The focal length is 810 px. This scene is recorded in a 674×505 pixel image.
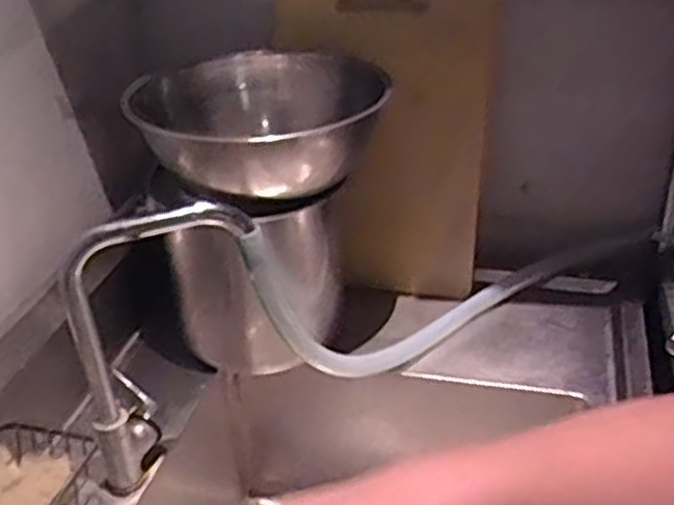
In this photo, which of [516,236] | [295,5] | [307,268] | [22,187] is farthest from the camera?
[516,236]

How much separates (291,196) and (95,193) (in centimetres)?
35.4

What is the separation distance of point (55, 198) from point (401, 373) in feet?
1.70

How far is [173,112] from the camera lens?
1077 millimetres

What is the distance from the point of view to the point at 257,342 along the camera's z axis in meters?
1.12

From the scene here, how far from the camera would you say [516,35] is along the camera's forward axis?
1.20 meters

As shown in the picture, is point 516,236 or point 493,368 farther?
point 516,236

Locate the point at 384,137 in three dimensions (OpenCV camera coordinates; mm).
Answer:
(75, -179, 1262)

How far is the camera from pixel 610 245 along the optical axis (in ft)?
4.20

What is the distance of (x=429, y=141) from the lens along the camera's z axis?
129.0cm

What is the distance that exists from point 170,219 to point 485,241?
2.407ft

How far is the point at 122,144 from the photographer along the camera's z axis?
1.35 meters

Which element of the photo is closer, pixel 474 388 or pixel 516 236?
pixel 474 388

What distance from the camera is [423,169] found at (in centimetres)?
131.3

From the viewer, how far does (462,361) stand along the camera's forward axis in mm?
1105

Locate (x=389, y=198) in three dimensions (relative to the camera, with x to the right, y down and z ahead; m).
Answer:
(0.086, -0.087, 1.311)

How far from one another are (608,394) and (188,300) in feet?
1.88

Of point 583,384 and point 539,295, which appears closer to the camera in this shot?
point 583,384

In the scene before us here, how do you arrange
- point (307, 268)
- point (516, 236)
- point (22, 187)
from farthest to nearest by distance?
point (516, 236), point (307, 268), point (22, 187)

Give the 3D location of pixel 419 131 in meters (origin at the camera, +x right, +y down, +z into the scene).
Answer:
(0.129, -0.190, 1.269)

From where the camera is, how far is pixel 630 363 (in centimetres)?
106.0

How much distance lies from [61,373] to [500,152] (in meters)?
0.77

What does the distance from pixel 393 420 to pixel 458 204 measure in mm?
387
